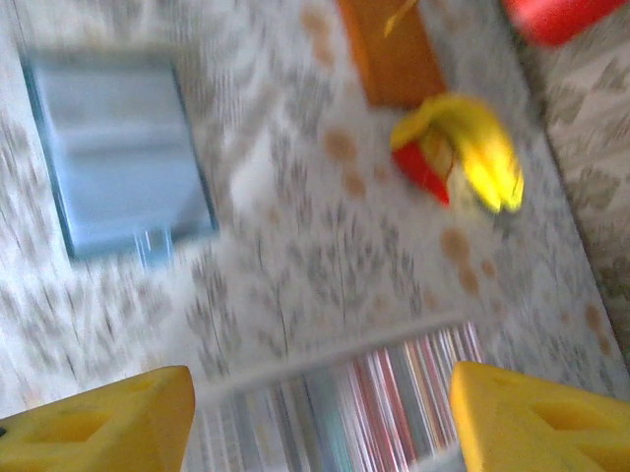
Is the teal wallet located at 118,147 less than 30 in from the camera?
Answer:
Yes.
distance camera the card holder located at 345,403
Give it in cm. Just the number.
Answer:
26.0
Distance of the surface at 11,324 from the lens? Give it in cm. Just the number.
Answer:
23.2
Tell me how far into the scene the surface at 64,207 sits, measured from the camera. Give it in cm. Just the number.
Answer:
25.5
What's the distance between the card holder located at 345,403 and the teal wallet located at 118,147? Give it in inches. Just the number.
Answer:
9.6
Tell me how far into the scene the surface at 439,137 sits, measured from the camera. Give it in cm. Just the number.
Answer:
42.9
